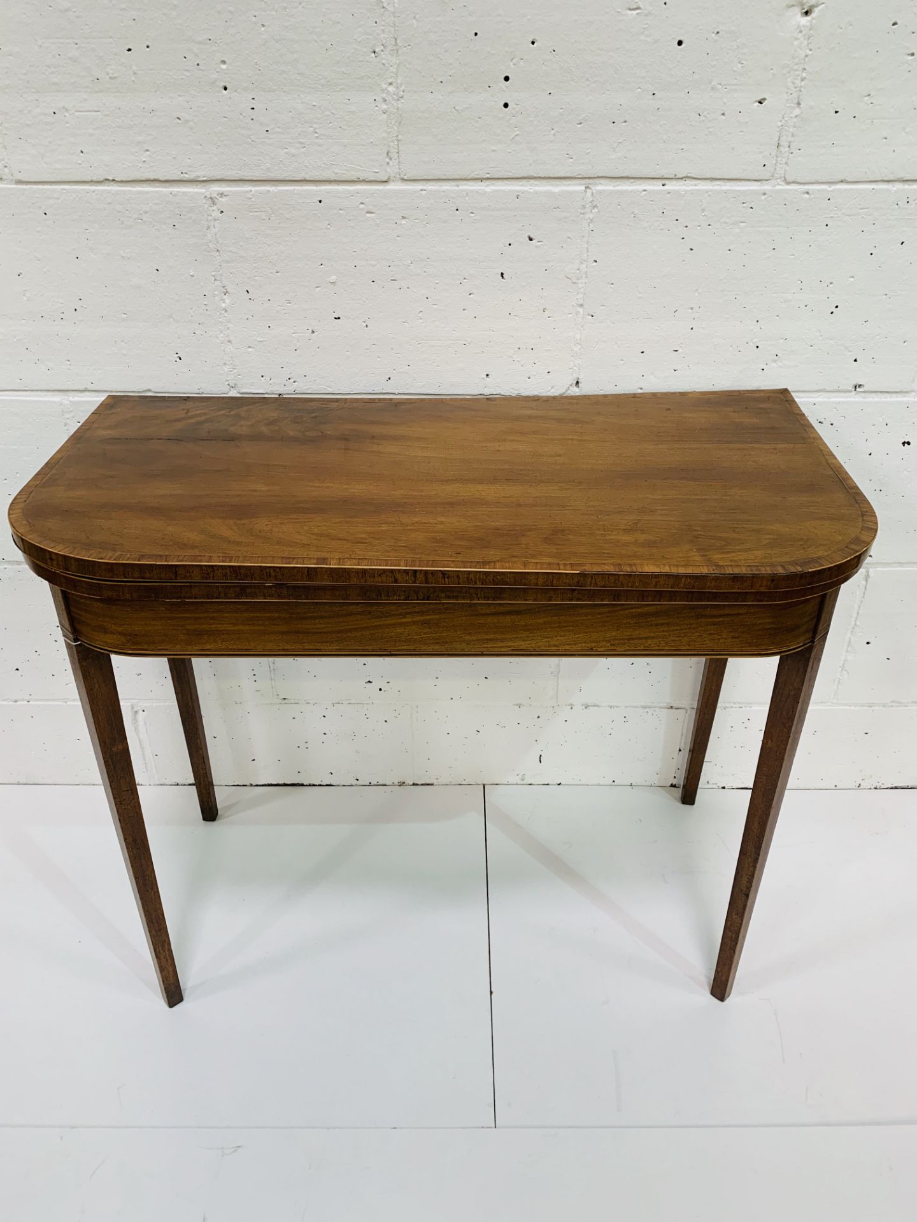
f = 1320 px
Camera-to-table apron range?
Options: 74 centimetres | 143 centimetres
143 centimetres
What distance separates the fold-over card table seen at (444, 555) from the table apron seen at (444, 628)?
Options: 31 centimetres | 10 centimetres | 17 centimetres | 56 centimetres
10 centimetres
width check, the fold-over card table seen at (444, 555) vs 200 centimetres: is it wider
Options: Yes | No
No
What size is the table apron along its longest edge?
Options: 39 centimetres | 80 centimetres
80 centimetres
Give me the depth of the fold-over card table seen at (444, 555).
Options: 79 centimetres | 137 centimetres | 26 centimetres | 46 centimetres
137 centimetres
